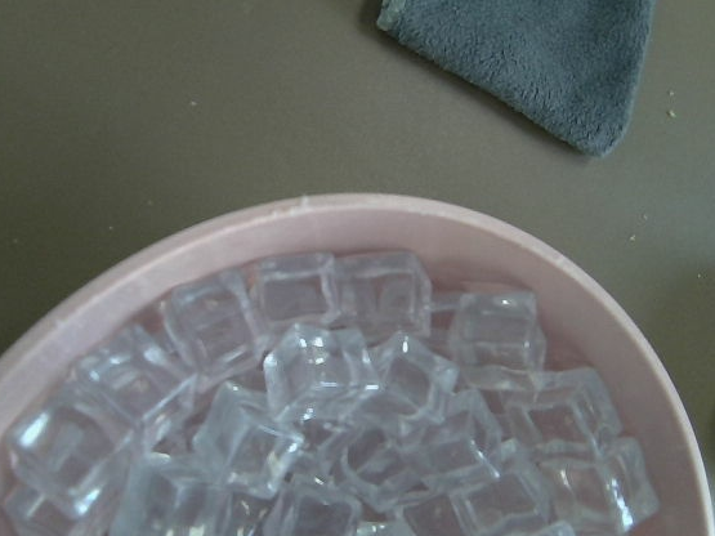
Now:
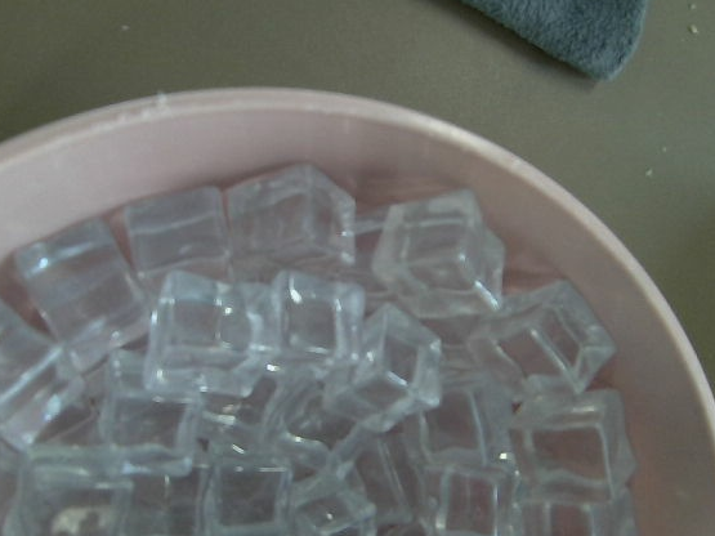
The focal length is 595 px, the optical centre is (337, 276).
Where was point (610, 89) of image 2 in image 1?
[600, 164]
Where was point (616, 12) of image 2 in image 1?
[609, 101]
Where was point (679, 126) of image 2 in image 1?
[658, 197]
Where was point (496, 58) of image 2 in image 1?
[507, 136]
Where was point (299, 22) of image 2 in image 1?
[341, 102]
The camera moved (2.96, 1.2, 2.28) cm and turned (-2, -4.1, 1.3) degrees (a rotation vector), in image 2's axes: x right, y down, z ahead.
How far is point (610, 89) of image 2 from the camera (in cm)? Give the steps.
Match in image 1: (600, 164)
Lens distortion: small
With the camera's turn undone = (600, 164) rotated by (2, 4.1, -1.3) degrees = (652, 131)
Disparity in x = 652 - 610 = 42 px
Pixels from centre = 652 - 337 = 315 px
Depth = (focal length * move right - pixels from centre * move ahead) / disparity = (595 * 2.96 - 315 * 2.28) / 42 = (1761.2 - 718.2) / 42 = 1043 / 42 = 24.8 cm
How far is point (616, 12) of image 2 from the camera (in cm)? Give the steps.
Match in image 1: (609, 101)
Lens distortion: small
With the camera's turn undone = (609, 101) rotated by (2, 4.1, -1.3) degrees = (661, 64)
Disparity in y = 64 - 12 = 52 px
Pixels from centre = 64 - 276 = -212 px
Depth = (focal length * move down - pixels from centre * move ahead) / disparity = (595 * 1.2 - (-212) * 2.28) / 52 = (714 - (-483.36)) / 52 = 1197.36 / 52 = 23.0 cm
